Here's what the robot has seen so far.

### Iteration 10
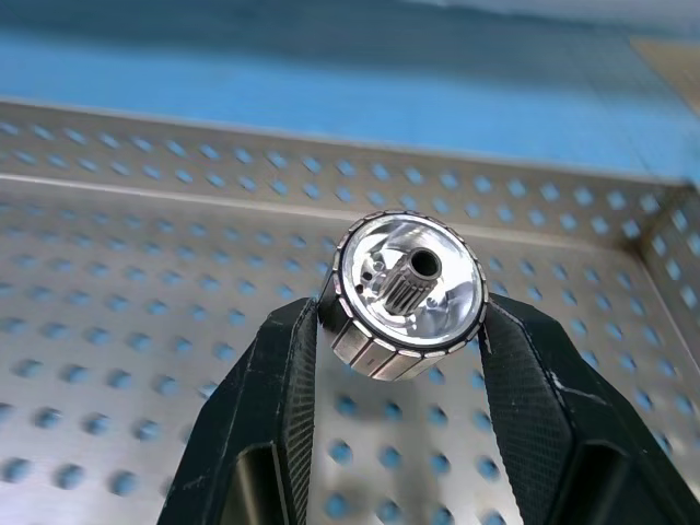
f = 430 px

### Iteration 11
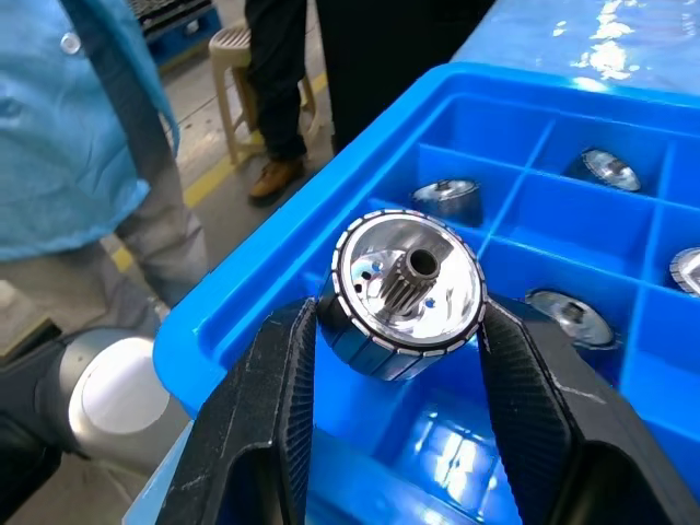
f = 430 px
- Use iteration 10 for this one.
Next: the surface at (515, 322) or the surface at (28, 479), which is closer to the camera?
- The surface at (515, 322)
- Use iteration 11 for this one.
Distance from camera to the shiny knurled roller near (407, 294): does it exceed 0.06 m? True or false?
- True
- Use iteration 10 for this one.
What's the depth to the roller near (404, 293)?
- ~0.092 m
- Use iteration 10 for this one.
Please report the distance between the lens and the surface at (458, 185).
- ~0.188 m
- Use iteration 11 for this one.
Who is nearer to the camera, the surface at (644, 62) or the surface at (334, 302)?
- The surface at (334, 302)
